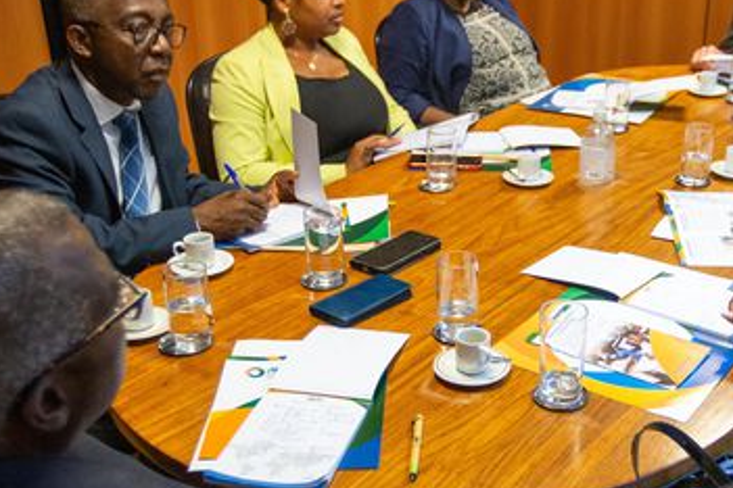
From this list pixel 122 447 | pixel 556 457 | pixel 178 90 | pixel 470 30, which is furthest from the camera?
pixel 178 90

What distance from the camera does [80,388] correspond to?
0.89 metres

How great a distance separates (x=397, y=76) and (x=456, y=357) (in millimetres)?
1992

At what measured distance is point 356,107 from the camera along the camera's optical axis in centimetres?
284

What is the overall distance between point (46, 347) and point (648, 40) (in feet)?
14.7

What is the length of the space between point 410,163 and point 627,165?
0.60m

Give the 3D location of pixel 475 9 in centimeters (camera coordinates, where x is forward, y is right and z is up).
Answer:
(332, 43, 90)

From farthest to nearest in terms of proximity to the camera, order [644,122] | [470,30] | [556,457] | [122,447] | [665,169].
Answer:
[470,30] → [644,122] → [665,169] → [122,447] → [556,457]

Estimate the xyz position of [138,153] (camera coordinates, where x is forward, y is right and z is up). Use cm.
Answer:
(222, -54, 22)

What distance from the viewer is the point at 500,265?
1.72 meters

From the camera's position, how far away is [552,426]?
1216mm

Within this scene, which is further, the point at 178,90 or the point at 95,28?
the point at 178,90

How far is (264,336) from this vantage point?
151 centimetres

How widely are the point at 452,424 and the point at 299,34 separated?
1824mm

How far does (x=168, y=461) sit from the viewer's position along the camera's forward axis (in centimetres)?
122

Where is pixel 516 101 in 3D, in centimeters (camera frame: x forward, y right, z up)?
(305, 55, 51)

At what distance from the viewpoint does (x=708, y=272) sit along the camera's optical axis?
5.38 ft

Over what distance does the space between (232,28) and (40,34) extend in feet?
2.97

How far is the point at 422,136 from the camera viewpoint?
2558mm

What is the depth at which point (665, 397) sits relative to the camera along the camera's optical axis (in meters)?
1.25

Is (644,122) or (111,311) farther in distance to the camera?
(644,122)

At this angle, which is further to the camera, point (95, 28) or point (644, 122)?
point (644, 122)

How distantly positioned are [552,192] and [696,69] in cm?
152
